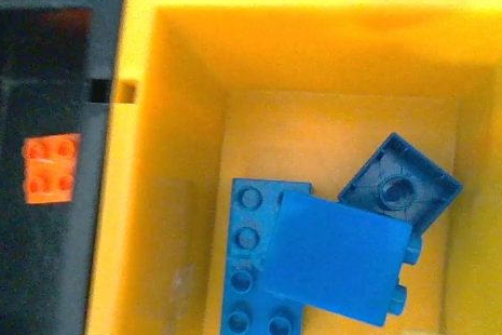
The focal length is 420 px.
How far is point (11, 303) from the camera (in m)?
0.212
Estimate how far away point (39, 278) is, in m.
0.209
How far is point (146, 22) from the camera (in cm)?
11.9
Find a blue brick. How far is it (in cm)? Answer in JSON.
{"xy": [341, 258], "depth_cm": 13.1}
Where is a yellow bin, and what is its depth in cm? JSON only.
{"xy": [163, 149], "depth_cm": 13.2}
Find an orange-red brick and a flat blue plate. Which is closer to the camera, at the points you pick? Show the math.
Orange-red brick: at (51, 166), depth: about 19.9 cm
Flat blue plate: at (246, 279), depth: about 16.4 cm
Compare the depths: 16.4 < 19.9
Answer: flat blue plate
